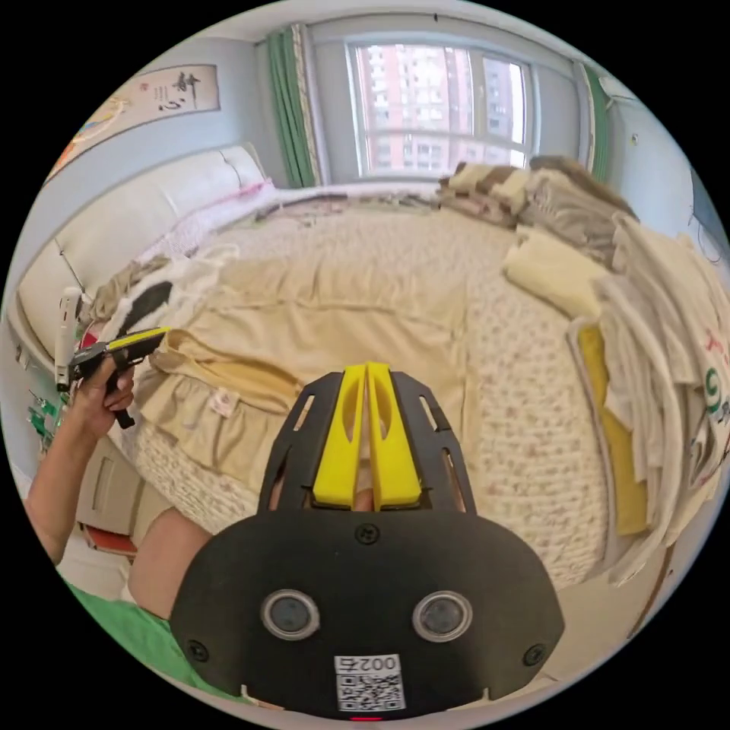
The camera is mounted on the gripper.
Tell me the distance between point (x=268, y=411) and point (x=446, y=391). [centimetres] 20.8
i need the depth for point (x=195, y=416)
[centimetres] 20.4
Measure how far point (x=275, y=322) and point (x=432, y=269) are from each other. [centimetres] 32.6
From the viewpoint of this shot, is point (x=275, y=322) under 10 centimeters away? No.
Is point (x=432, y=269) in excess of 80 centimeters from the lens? No.
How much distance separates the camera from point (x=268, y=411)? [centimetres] 22.8
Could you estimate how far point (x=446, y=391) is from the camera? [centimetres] 23.7
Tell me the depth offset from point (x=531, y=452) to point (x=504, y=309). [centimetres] 13.2
